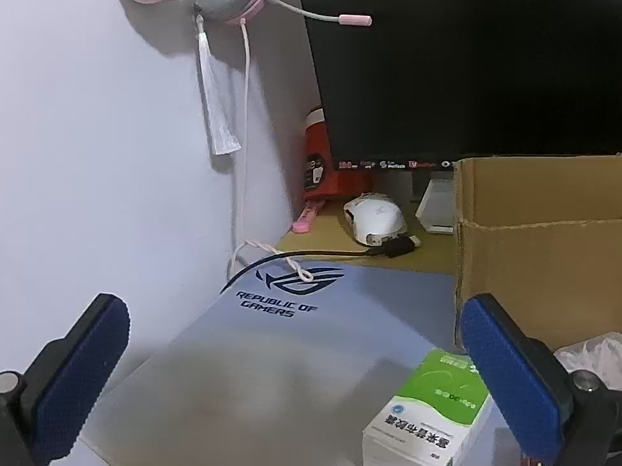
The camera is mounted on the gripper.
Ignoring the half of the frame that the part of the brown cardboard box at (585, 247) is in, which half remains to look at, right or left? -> Left.
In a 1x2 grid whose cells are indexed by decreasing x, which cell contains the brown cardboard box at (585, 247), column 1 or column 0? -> Column 0.
